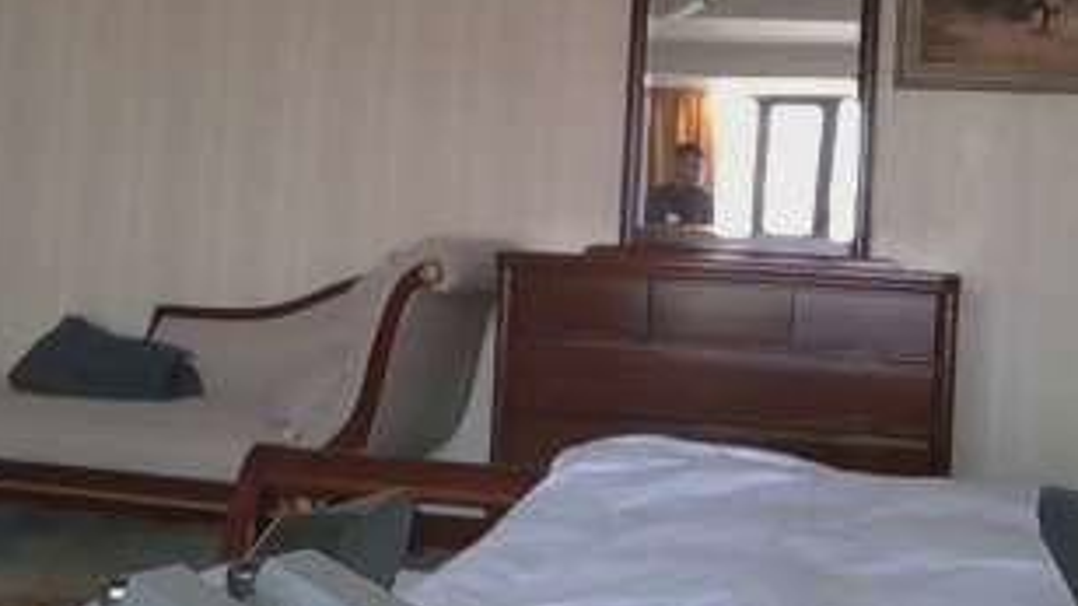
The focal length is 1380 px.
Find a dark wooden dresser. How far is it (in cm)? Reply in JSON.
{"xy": [824, 359], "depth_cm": 324.3}
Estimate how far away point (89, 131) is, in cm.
405.2
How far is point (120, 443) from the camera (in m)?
3.298
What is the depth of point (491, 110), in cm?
384.9
